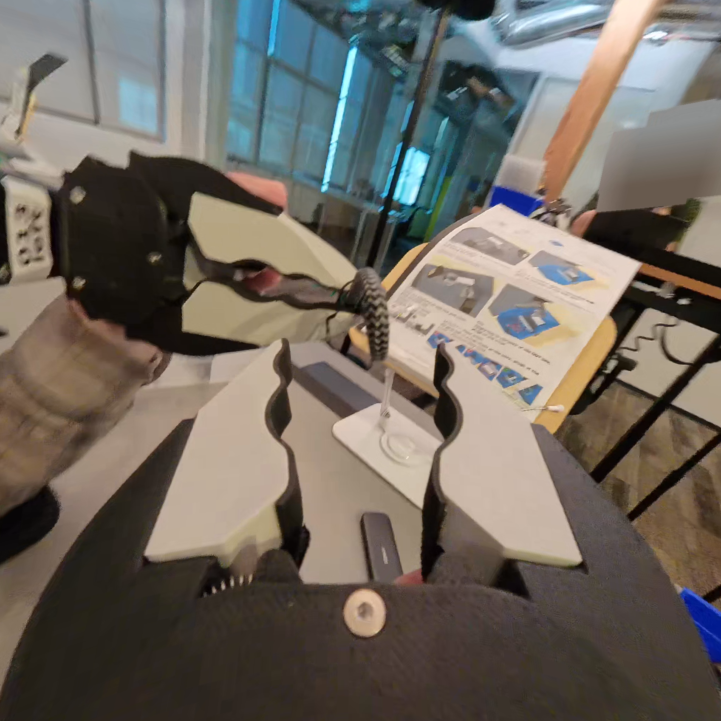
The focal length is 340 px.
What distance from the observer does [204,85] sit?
433.1 centimetres

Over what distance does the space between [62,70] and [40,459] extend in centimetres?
535.9

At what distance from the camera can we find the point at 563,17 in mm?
2760

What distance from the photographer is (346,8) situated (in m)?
4.206

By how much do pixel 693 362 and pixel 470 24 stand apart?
3213 millimetres

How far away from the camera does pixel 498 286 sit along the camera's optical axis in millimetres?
535

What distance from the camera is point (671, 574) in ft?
5.208

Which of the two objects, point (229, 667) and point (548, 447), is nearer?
point (229, 667)

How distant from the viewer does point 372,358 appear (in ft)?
0.537

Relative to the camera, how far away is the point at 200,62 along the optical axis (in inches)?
166.29

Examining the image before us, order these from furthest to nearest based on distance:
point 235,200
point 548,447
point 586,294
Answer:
point 586,294 → point 235,200 → point 548,447

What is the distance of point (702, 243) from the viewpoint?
325.5cm

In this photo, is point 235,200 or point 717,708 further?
point 235,200

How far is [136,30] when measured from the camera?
3980mm

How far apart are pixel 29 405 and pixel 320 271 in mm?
252

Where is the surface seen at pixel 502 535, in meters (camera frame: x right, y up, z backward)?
(0.027, -0.033, -0.062)

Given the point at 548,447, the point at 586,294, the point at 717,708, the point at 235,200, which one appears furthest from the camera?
the point at 586,294

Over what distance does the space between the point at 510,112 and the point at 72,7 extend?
4513 mm

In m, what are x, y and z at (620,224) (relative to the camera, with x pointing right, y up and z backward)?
(1.098, 0.566, -1.467)

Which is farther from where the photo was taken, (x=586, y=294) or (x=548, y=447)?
(x=586, y=294)

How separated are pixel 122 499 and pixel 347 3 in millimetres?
5714

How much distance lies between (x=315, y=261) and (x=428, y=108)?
17.171ft

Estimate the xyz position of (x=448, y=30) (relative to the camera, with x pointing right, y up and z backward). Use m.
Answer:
(0.862, 3.171, -3.479)
